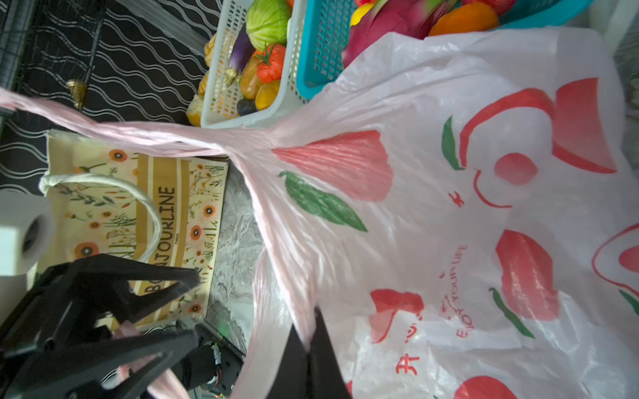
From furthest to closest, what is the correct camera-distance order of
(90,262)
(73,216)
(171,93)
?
1. (171,93)
2. (73,216)
3. (90,262)

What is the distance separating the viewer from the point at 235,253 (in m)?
0.504

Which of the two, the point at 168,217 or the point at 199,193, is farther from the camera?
the point at 199,193

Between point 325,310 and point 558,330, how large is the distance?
143mm

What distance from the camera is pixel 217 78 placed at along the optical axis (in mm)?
484

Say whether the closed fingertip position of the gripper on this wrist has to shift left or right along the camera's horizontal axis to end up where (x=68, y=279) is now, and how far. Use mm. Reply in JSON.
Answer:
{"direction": "left", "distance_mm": 177}

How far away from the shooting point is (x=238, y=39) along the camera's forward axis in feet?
1.593

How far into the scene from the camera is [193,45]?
0.701m

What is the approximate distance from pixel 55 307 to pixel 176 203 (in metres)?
0.353

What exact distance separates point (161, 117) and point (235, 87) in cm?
29.9

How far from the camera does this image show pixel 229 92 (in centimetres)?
50.5

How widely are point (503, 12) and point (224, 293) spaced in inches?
24.20

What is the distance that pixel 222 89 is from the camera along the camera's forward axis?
19.41 inches

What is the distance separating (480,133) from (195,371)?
0.559 m

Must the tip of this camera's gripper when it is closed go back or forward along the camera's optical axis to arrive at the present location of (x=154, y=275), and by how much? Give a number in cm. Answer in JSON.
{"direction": "forward", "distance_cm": 8.9}

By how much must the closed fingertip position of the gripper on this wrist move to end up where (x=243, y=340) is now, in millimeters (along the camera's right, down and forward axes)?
(-127, 222, 348)

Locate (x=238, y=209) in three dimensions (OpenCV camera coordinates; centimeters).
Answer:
(-16.3, 3.6, 52.4)

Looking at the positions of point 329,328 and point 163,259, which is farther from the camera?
point 163,259

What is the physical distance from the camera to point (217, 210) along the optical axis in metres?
0.563

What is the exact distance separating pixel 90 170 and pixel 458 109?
54.9cm

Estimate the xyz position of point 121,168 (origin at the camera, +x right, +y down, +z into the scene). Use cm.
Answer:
(-35.9, -4.5, 43.0)

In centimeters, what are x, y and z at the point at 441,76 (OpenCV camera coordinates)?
(8.8, -7.2, 14.7)

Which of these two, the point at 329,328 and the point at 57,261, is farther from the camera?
the point at 57,261

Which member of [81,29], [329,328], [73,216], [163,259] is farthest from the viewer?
[81,29]

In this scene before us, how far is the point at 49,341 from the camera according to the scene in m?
0.139

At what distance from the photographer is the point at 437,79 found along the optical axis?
0.485 feet

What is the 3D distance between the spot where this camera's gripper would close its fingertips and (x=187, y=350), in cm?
11.5
